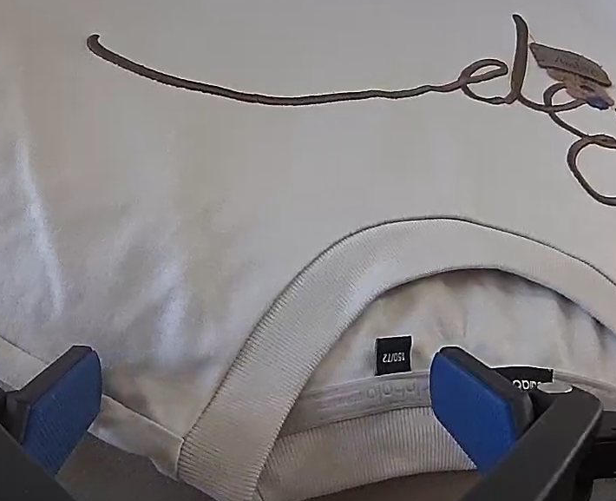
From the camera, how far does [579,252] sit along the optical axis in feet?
0.65

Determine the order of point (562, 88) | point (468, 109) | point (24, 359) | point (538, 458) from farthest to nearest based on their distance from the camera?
point (562, 88) → point (468, 109) → point (24, 359) → point (538, 458)

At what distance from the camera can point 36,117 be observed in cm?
16.6

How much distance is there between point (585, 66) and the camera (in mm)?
300

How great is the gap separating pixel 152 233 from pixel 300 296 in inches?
1.58

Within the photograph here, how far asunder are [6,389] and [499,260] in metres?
0.14

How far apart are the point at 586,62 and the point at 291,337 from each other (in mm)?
243

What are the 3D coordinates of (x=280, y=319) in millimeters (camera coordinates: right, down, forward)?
(-7, 17, 156)

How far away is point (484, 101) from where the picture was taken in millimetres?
251

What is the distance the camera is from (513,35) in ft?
1.00

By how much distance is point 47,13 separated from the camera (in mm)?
194

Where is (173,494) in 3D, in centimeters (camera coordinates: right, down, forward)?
(-3.2, 6.1, 14.9)

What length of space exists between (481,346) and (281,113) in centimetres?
9.5

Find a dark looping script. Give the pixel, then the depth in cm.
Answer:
(596, 132), 26.0 cm

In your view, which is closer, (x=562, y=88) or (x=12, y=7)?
(x=12, y=7)

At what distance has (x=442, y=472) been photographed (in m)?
0.16

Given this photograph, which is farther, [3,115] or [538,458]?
[3,115]

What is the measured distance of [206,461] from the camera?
0.457ft
